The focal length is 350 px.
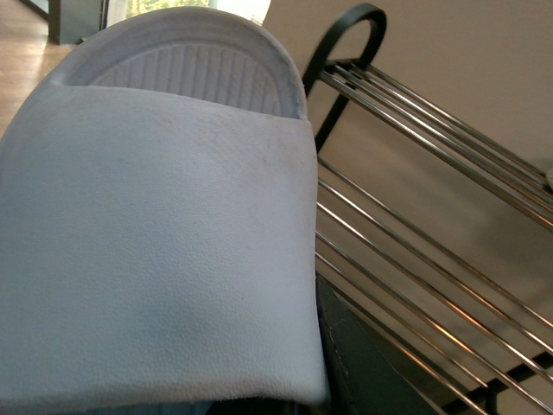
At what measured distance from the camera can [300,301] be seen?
3.04 inches

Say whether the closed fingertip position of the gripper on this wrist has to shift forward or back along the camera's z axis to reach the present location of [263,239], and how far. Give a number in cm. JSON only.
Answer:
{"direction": "back", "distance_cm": 2.7}

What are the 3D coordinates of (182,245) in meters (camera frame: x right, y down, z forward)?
(-0.018, 0.006, 0.065)

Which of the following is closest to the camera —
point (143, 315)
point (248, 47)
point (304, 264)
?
point (143, 315)

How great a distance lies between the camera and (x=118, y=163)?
70 mm

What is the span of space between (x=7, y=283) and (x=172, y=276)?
3.1cm

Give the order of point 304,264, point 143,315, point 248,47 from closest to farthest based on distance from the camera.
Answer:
point 143,315 → point 304,264 → point 248,47

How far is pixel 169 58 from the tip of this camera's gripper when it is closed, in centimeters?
7.9

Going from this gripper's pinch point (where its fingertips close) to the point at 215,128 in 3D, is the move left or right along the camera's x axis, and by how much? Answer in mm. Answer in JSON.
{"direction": "left", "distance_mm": 22}

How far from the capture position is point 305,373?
6.4cm

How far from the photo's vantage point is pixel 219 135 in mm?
78

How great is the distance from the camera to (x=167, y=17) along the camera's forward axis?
98mm

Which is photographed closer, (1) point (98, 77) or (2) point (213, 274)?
(2) point (213, 274)

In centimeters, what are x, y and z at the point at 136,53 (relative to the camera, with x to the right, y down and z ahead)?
(-4.1, -4.6, 9.8)

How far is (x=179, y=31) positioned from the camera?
101 millimetres

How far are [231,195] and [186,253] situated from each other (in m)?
0.016

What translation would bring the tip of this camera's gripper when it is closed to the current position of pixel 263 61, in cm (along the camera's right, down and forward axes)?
(-1.2, -6.8, 0.5)

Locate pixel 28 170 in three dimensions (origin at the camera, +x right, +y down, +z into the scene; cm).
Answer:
(-5.2, -0.9, 7.2)

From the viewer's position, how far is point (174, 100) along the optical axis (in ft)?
0.255

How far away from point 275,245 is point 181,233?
20 millimetres

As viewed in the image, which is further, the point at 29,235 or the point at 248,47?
the point at 248,47

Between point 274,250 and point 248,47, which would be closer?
point 274,250

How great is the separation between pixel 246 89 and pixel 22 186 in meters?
0.065

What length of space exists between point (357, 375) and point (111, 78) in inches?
3.86

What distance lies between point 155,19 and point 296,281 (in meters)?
0.083

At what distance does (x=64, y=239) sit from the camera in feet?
0.210

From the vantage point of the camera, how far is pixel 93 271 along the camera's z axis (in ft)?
0.203
